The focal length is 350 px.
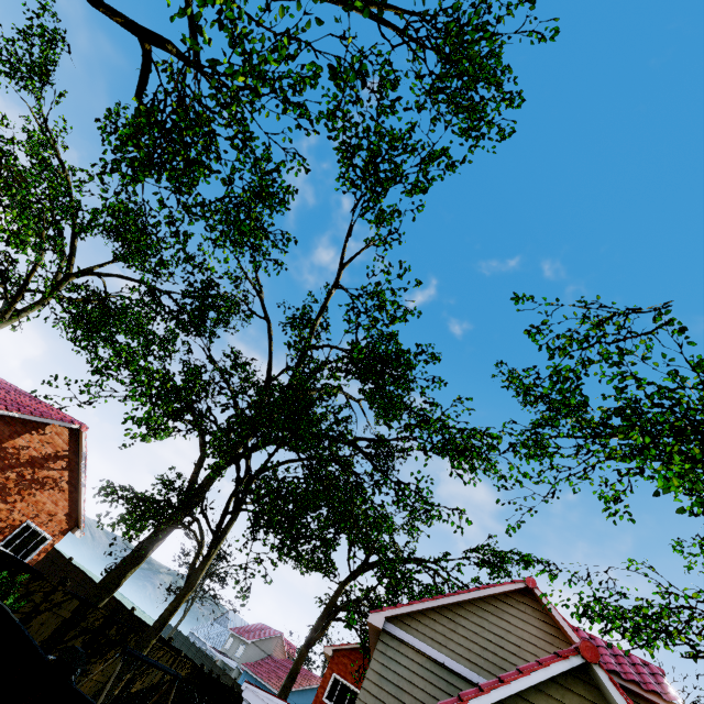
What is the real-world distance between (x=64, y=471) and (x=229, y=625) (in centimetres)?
7065

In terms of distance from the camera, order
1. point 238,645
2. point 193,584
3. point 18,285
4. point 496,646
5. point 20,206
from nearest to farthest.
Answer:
point 20,206 < point 496,646 < point 193,584 < point 18,285 < point 238,645

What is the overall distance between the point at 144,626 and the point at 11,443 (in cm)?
1373

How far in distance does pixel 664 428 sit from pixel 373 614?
10.1 m

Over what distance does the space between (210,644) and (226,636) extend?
3.24 meters

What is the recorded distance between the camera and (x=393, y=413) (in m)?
22.3

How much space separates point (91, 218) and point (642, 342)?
100ft

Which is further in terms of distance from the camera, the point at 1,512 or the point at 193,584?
the point at 1,512

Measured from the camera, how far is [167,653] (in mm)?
15469

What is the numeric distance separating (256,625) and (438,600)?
211 ft

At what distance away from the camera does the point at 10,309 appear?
31.7 meters

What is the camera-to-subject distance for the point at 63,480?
704 inches

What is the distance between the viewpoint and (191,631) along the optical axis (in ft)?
231

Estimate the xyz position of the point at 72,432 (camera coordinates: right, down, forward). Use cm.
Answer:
(-1407, 406, 1769)

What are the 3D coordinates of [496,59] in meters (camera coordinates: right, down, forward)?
(2.95, -5.95, 7.17)

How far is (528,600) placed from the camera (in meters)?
11.8

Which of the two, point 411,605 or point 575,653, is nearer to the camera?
point 575,653

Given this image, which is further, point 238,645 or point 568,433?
point 238,645

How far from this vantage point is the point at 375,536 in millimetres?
22938

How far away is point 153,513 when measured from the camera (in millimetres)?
13969

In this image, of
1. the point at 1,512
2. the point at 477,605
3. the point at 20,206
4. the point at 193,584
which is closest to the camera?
the point at 20,206

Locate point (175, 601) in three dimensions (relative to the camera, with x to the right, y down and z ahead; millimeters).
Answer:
(-6387, 9014, 12734)

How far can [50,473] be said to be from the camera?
679 inches
